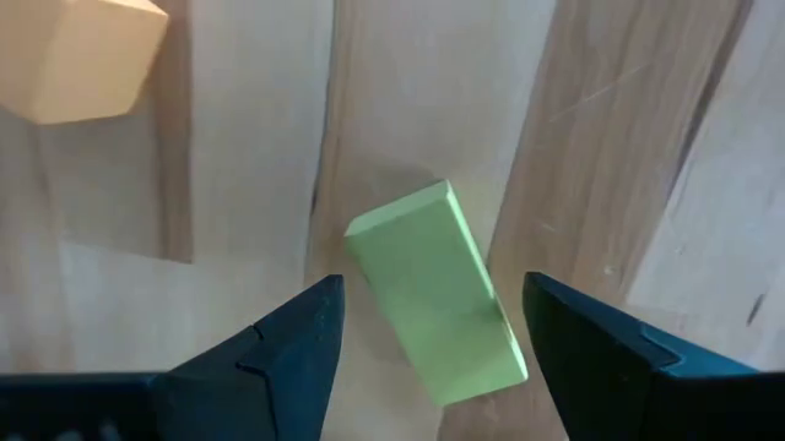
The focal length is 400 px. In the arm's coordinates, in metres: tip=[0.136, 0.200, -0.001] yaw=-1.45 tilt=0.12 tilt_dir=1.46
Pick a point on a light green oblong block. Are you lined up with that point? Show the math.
Light green oblong block: pixel (437, 294)
Spot straight below the gripper: (437, 289)
Gap right in the image ≈ 0.000 m
Gap up in the image ≈ 0.001 m
Image right, in the arm's axes = (cos(yaw), sin(yaw)) = (cos(-1.45), sin(-1.45)) = (0.121, -0.993)
Image up, in the arm's axes = (-sin(yaw), cos(yaw)) = (0.993, 0.121)
Move = gap right × image right + gap up × image up = 0.000 × (0.121, -0.993) + 0.001 × (0.993, 0.121) = (0.001, 0.000) m
Goal = tip + move = (0.136, 0.200) + (0.001, 0.000) = (0.137, 0.200) m
Distance to move = √(0.001² + 0.000²) = 0.001 m
Lined up (within 0.02 m)? 0.001 < 0.02, so yes
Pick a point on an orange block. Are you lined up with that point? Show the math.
Orange block: pixel (80, 55)
Spot straight below the gripper: (437, 289)
Gap right in the image ≈ -0.078 m
Gap up in the image ≈ 0.059 m
Image right, in the arm's axes = (cos(yaw), sin(yaw)) = (cos(-1.45), sin(-1.45)) = (0.121, -0.993)
Image up, in the arm's axes = (-sin(yaw), cos(yaw)) = (0.993, 0.121)
Move = gap right × image right + gap up × image up = -0.078 × (0.121, -0.993) + 0.059 × (0.993, 0.121) = (0.049, 0.085) m
Goal = tip + move = (0.136, 0.200) + (0.049, 0.085) = (0.185, 0.285) m
Distance to move = √(0.049² + 0.085²) = 0.098 m
Lined up (within 0.02 m)? 0.098 ≥ 0.02, so no
